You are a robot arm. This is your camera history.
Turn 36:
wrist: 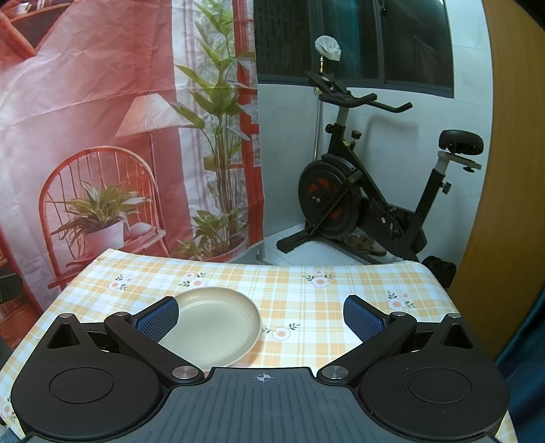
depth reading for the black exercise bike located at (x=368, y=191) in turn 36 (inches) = 46.9
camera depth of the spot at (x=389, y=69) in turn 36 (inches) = 44.9
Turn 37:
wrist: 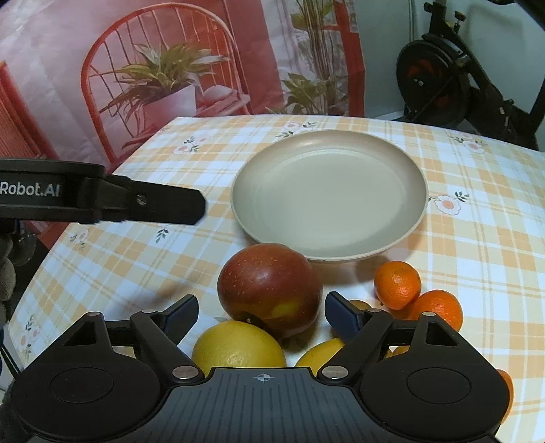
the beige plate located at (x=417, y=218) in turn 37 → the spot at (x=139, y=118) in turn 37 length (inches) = 24.8
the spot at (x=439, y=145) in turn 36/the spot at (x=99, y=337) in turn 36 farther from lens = spot at (x=439, y=145) in turn 36
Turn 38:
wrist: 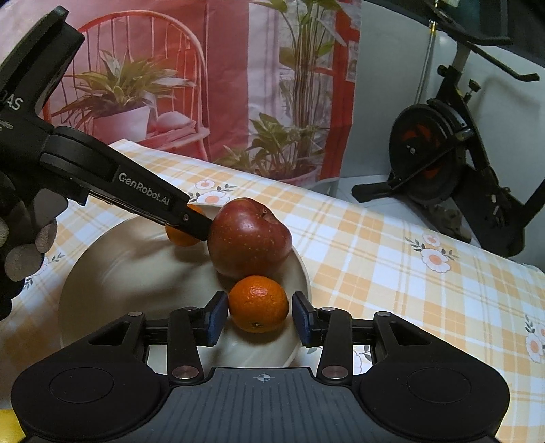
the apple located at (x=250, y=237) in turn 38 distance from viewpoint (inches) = 6.7
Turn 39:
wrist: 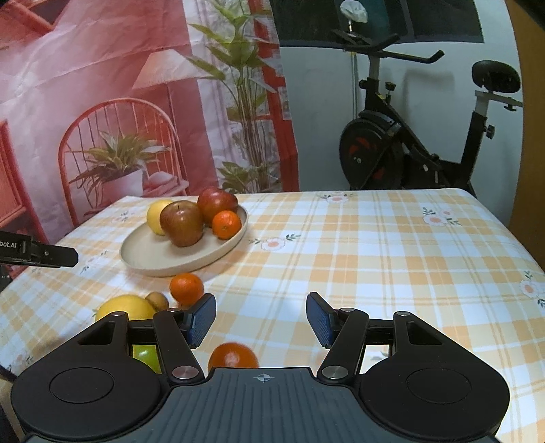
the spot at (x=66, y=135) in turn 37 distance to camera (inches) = 17.6
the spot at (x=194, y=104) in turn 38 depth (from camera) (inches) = 21.9
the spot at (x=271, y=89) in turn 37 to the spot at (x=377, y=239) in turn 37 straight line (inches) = 25.8
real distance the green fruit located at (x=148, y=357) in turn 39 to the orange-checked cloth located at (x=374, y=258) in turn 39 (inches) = 9.5
